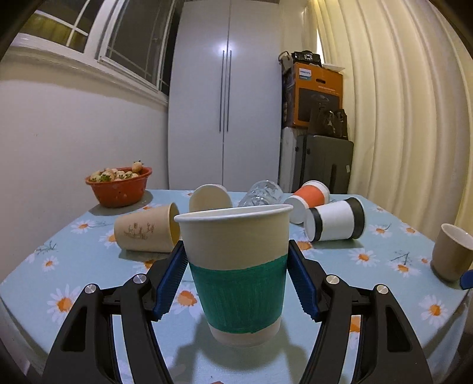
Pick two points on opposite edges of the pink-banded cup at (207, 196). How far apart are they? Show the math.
Physical size ≈ 6.8 cm
Edges: (189, 199), (228, 194)
Apparent size = √((228 - 189)² + (199 - 194)²) = 39 px
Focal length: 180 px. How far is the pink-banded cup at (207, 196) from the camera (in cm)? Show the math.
Depth = focal length · physical size / apparent size = 180 · 6.8 / 39 = 31.4 cm
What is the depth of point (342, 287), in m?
0.066
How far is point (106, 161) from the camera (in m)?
0.723
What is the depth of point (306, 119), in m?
1.223
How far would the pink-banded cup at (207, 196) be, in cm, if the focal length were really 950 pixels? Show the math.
Depth = focal length · physical size / apparent size = 950 · 6.8 / 39 = 165.6 cm
